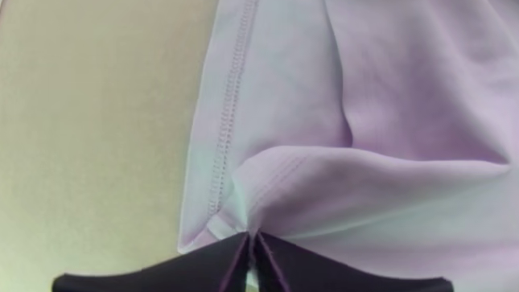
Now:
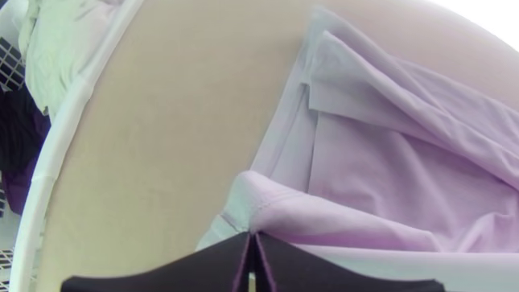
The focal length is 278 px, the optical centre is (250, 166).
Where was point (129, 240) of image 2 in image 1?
[62, 130]
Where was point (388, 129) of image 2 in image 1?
out of view
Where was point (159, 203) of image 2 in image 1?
[96, 57]
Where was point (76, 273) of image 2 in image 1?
[13, 209]
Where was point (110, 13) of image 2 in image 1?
out of view
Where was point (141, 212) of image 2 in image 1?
[72, 81]
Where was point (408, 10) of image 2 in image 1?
out of view
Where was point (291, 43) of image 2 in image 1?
out of view
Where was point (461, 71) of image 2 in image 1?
out of view
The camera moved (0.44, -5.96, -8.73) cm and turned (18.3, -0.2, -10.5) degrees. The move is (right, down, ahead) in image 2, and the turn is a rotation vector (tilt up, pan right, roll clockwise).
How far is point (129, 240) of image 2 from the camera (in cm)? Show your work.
Match in image 1: (62, 130)
Lens distortion: too large to triangulate
Depth by eye ≈ 21.1 cm
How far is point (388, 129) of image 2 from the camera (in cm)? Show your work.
Match in image 1: out of view, so can't triangulate
Depth by eye ≈ 22.6 cm
